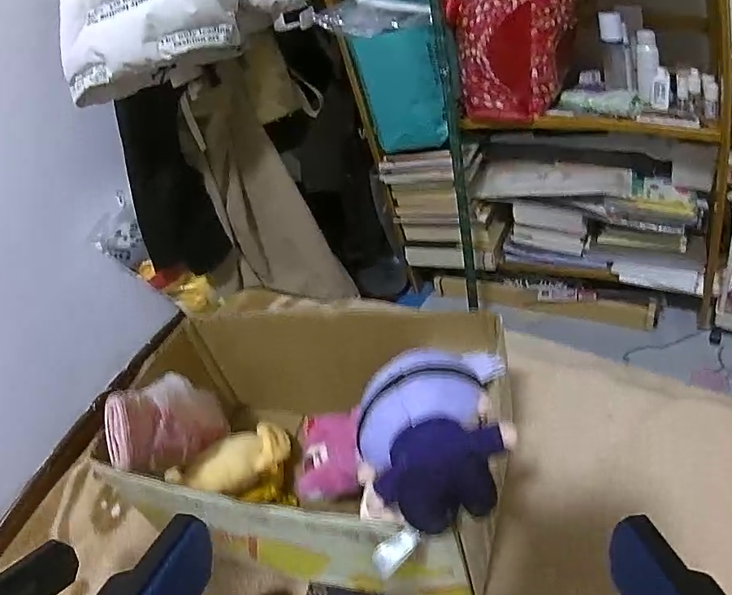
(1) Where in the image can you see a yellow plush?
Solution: (239,462)
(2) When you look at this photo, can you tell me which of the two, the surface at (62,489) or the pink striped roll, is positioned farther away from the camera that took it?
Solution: The surface at (62,489)
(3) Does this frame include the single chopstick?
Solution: No
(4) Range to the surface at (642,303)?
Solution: 91.8 cm
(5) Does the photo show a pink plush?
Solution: Yes
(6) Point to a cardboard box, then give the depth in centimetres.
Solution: (283,531), 22.6 cm
